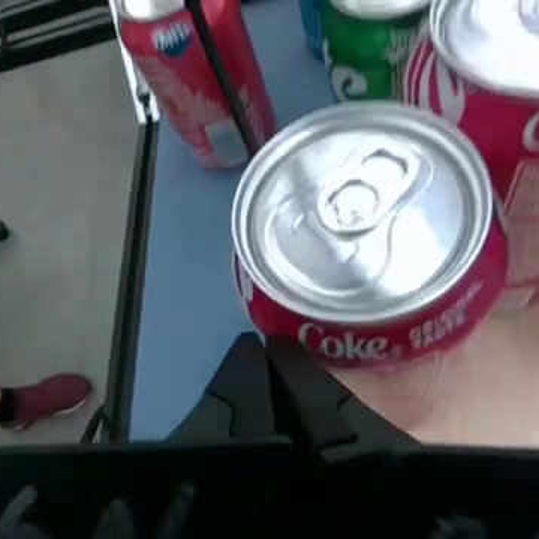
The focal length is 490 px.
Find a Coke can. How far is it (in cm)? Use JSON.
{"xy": [367, 238], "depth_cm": 10.0}
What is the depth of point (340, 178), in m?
0.105
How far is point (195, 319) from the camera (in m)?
0.289
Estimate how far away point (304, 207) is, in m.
0.107
